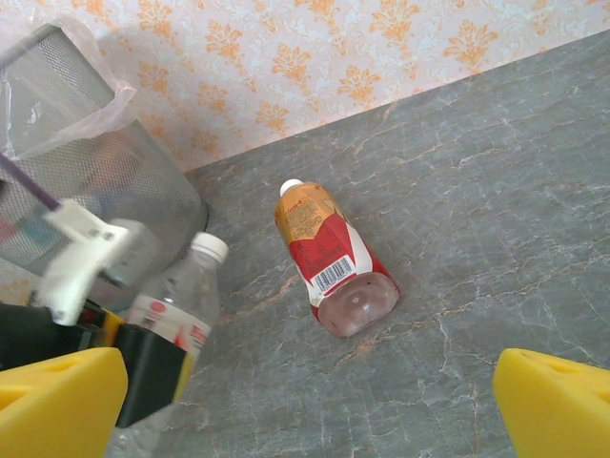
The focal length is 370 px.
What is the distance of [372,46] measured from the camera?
0.46 metres

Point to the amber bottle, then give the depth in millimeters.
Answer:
(329, 258), 283 millimeters

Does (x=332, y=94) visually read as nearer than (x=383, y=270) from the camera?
No

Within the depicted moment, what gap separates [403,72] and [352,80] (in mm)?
68

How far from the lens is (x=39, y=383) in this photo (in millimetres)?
72

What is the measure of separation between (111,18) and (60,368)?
0.57m

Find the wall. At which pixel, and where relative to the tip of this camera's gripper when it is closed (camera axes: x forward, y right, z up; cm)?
(286, 57), offset (40.1, -3.0, 25.9)

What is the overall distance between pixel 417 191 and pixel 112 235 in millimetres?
275

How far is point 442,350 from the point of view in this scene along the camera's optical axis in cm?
26.4

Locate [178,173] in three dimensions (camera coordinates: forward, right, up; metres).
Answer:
(0.511, -0.179, 0.072)

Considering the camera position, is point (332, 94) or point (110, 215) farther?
point (332, 94)

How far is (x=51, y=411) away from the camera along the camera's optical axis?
0.07 m

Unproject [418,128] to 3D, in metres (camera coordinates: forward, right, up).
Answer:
(0.437, 0.129, 0.115)

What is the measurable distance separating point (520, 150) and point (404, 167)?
0.11 meters

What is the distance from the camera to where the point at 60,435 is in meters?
0.07

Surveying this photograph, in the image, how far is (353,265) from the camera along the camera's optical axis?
26.8 centimetres

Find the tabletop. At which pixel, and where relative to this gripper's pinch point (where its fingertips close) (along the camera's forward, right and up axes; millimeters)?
[497, 211], offset (222, 160, 48)

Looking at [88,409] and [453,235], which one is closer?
[88,409]

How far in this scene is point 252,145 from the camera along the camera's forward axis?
61.6 centimetres

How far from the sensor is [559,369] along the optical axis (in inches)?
3.08
